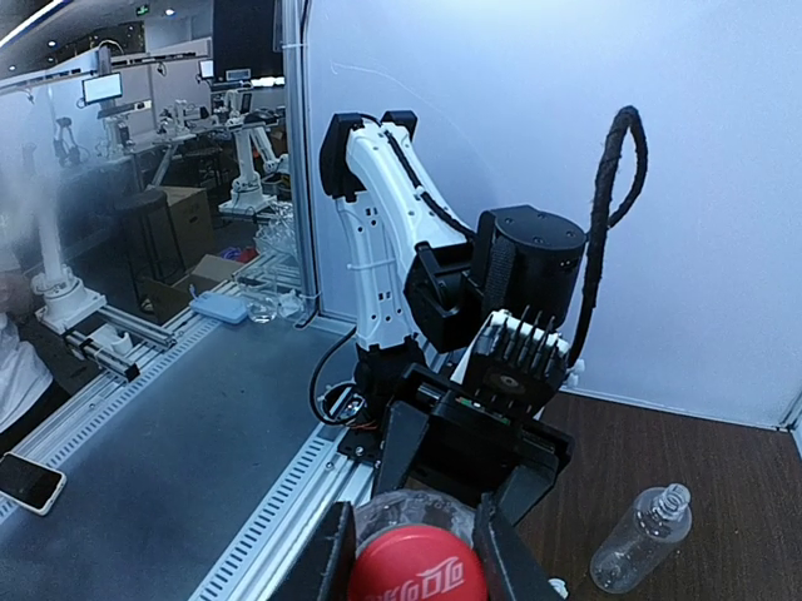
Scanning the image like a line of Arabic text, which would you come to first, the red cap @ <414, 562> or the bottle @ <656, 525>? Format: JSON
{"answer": "the bottle"}
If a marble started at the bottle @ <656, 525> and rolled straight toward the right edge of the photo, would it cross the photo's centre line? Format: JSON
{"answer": "no"}
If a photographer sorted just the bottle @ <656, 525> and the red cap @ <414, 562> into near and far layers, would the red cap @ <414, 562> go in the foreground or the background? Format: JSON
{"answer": "the foreground"}
